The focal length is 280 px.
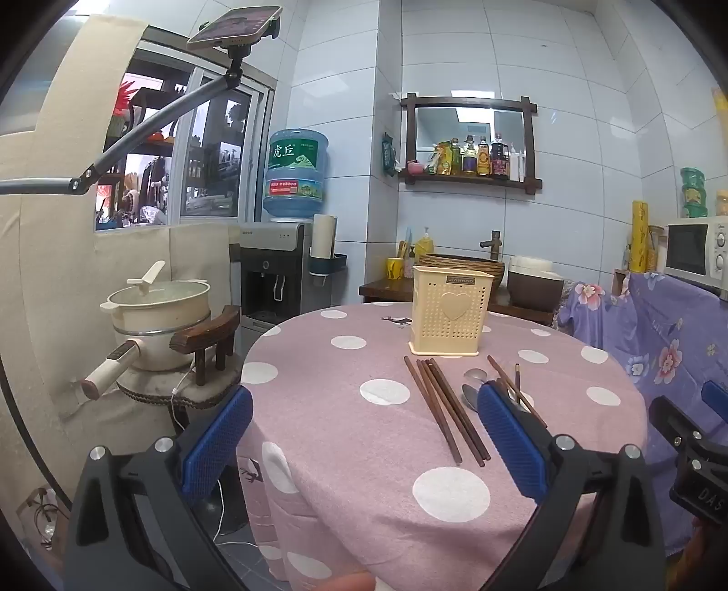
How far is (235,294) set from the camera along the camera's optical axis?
1.150 metres

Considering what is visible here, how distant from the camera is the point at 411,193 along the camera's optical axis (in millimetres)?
1450

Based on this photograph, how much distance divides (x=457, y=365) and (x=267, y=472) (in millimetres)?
345

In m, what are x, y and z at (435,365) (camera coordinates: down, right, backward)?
(0.099, 0.116, -0.446)

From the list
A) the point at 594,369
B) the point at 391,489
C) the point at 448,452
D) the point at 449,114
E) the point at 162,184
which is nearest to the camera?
the point at 391,489

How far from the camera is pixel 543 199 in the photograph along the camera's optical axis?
116.2cm

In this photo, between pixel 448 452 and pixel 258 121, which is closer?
pixel 448 452

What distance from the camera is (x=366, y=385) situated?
0.384 meters

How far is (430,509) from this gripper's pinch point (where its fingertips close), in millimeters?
150

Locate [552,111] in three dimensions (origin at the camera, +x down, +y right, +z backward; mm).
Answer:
(-1079, 1037, -991)

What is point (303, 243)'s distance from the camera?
1019mm

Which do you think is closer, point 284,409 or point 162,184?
point 284,409

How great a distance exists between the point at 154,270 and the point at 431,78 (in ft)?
5.595

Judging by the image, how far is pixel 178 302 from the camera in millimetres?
507

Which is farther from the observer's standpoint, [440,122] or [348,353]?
[440,122]

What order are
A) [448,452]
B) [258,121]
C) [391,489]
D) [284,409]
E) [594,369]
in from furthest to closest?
[258,121] > [594,369] > [284,409] > [448,452] > [391,489]

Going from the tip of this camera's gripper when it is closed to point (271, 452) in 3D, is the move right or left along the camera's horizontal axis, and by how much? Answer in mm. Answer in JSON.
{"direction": "left", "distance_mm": 95}

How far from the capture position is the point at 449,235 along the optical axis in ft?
4.637

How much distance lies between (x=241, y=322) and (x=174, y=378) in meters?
0.697

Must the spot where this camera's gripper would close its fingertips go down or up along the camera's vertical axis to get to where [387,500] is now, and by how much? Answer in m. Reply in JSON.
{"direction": "down", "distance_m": 0.127}

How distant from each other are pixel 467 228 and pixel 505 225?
208 millimetres

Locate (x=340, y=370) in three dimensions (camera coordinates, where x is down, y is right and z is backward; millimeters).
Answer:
(101, -38, -428)

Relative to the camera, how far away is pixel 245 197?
1.139m

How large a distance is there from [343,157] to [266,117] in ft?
1.545

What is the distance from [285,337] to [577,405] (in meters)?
0.541

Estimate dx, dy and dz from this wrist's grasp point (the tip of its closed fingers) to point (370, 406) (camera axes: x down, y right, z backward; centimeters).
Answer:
(9.1, 0.7, -20.5)

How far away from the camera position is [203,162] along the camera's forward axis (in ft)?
3.041
